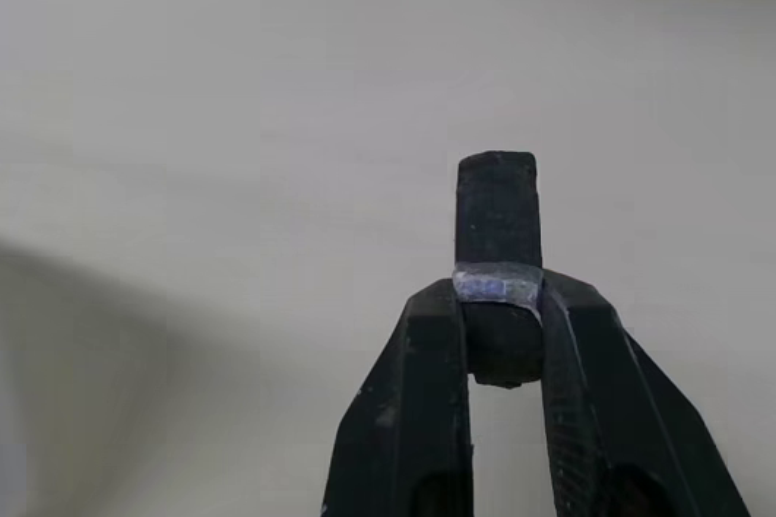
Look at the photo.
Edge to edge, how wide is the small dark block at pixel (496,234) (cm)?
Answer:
1.4 cm
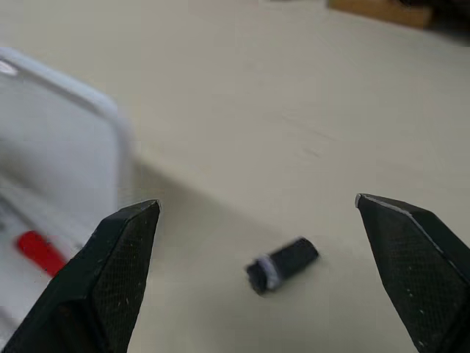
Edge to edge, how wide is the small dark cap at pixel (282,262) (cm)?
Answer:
1.6 cm
